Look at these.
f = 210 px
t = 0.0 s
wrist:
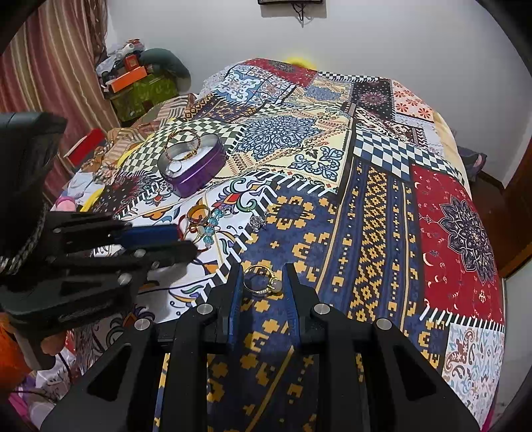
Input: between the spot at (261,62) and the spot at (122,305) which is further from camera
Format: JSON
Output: {"answer": "spot at (261,62)"}
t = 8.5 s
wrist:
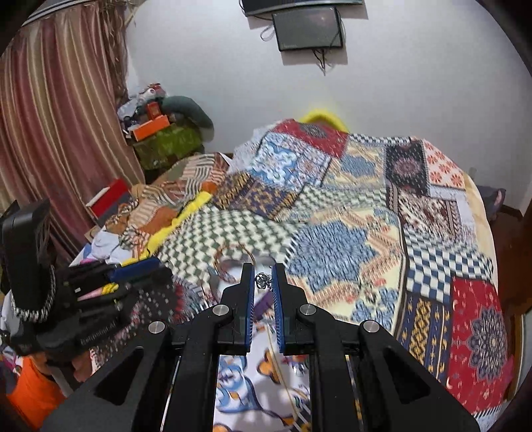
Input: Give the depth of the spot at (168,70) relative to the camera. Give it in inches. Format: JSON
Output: {"answer_in": 51.4}
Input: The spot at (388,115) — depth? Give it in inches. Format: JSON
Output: {"answer_in": 38.6}
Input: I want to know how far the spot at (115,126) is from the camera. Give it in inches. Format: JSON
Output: {"answer_in": 51.3}
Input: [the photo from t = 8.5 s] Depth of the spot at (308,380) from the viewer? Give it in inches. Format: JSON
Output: {"answer_in": 5.9}
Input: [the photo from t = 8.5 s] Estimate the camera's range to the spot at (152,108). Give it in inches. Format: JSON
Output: {"answer_in": 45.8}
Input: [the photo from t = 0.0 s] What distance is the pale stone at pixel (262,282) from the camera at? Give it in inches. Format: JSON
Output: {"answer_in": 5.1}
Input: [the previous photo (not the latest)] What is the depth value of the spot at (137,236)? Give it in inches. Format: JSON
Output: {"answer_in": 5.5}
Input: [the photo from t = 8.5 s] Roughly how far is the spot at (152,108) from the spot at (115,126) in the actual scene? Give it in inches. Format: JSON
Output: {"answer_in": 19.0}
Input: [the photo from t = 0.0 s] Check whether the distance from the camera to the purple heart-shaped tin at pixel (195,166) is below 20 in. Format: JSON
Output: {"answer": true}
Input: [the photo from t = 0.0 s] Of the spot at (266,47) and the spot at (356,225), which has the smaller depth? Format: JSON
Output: {"answer": "spot at (356,225)"}
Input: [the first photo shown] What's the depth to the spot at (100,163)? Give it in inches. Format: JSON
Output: {"answer_in": 26.3}
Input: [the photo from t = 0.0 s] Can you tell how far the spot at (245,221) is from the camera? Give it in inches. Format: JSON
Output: {"answer_in": 6.8}
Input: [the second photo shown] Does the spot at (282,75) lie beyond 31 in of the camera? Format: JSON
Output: {"answer": true}
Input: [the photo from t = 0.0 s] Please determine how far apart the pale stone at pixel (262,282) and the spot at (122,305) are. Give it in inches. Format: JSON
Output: {"answer_in": 3.4}
